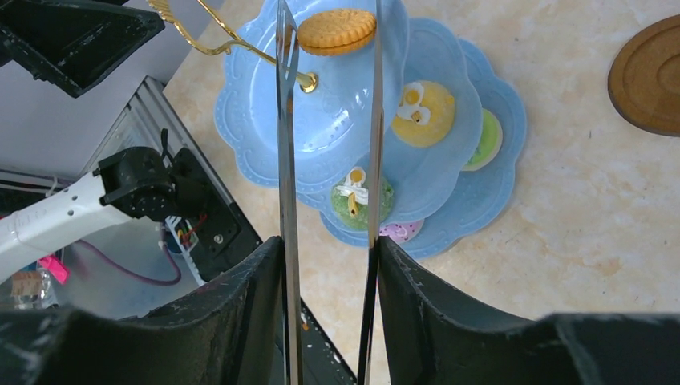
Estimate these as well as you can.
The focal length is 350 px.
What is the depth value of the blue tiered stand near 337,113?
The blue tiered stand near 337,113 sits about 22.4 cm away.

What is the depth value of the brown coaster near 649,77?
The brown coaster near 649,77 sits about 31.0 cm away.

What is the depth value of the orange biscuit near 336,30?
The orange biscuit near 336,30 sits about 18.6 cm away.

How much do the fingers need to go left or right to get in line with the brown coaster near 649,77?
About 28.5 cm right.

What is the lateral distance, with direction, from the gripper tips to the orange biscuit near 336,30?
0.2 cm right, more or less.

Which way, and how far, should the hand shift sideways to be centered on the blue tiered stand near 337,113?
Should be 0.2 cm right.

